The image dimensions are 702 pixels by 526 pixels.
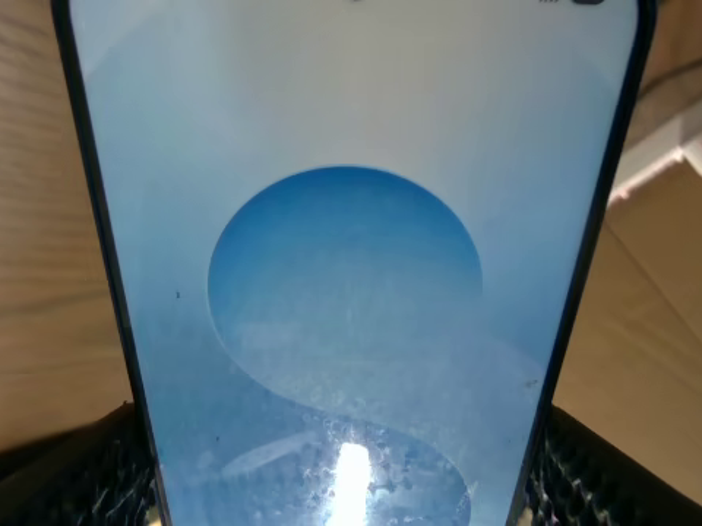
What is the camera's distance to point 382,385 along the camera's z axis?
83 millimetres

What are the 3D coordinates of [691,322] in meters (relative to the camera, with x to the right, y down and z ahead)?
(0.539, 0.094, 0.753)

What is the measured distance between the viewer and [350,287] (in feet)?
0.25

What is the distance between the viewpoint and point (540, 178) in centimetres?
7.0

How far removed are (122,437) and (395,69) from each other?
73 millimetres

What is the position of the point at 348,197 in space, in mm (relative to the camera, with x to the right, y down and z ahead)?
(0, -10, 70)

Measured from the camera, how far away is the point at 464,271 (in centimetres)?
7.5

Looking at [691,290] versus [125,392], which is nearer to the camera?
[125,392]

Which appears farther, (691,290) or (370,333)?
(691,290)

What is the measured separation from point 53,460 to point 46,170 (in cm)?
8.4

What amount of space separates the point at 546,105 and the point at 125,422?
84mm

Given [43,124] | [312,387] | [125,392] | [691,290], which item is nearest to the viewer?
[312,387]

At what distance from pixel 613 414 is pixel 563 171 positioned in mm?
892

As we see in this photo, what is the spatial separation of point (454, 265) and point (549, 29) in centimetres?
3.5

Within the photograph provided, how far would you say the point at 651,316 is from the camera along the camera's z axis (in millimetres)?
785

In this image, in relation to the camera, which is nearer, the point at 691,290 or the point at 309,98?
the point at 309,98

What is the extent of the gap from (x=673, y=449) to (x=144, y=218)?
3.045 feet

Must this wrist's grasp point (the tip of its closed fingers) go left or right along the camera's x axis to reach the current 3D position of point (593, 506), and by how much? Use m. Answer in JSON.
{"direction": "right", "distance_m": 0.038}

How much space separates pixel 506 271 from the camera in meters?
0.08

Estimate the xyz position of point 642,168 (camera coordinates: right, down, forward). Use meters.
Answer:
(0.254, -0.082, 0.413)

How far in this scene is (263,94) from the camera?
64mm

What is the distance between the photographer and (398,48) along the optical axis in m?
0.06

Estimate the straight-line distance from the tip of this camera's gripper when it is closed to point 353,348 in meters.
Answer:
0.03

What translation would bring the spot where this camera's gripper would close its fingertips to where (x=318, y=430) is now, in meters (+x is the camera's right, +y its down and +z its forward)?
(-0.004, -0.003, -0.009)

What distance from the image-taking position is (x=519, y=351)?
0.268 ft

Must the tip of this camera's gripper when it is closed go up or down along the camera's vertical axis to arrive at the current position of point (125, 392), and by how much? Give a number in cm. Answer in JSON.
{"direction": "down", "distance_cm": 5.4}

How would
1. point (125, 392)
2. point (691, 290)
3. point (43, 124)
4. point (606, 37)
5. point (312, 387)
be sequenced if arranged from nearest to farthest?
point (606, 37) → point (312, 387) → point (43, 124) → point (125, 392) → point (691, 290)
